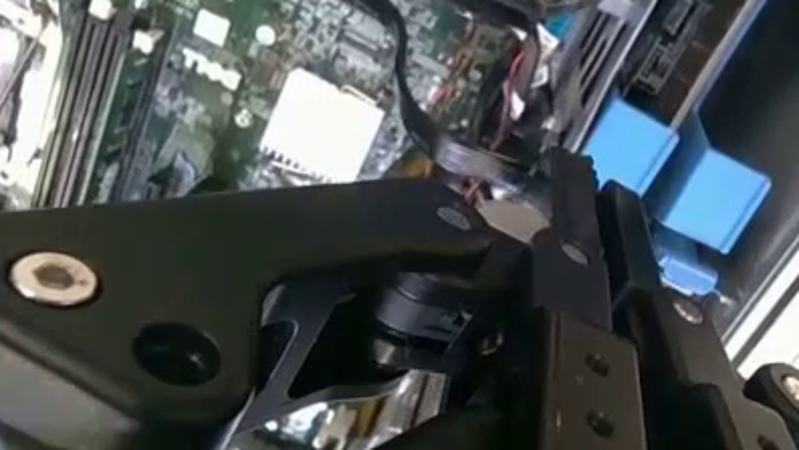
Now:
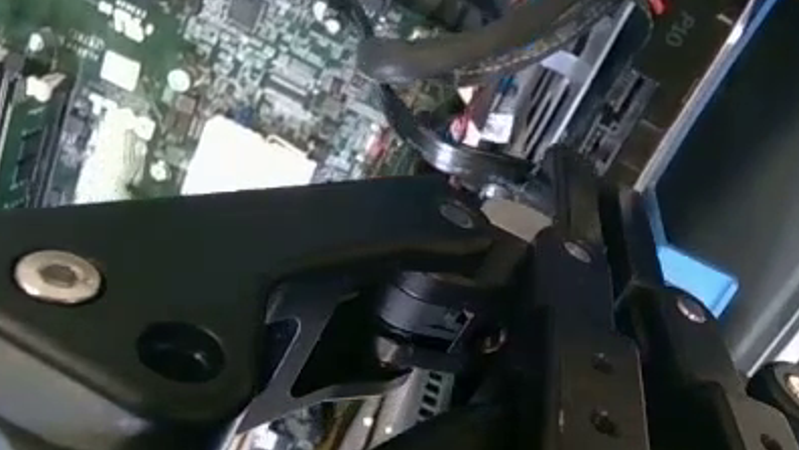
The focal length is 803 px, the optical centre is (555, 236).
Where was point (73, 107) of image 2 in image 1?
[168, 61]
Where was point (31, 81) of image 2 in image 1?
[138, 35]
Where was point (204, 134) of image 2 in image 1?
[286, 85]
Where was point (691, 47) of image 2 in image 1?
out of view
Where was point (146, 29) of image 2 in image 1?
out of view
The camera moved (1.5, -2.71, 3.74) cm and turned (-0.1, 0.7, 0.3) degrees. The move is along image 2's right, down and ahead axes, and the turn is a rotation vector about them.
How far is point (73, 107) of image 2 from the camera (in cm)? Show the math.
Same point in image 1: (168, 61)
Lens distortion: small
Without the rotation = (168, 61) rotated by (0.1, -0.7, -0.3) degrees = (155, 61)
Parallax in x = 155 − 73 = 82 px
Pixels from centre = 155 − 555 = -400 px
Depth = (focal length × move right − pixels from centre × move ahead) ÷ parallax = (803 × 1.5 − (-400) × 3.74) ÷ 82 = (1204.5 − (-1496)) ÷ 82 = 2700.5 ÷ 82 = 32.9 cm
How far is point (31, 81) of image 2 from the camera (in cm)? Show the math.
Same point in image 1: (138, 35)
Lens distortion: too large to triangulate
Depth by eye ≈ 29.7 cm
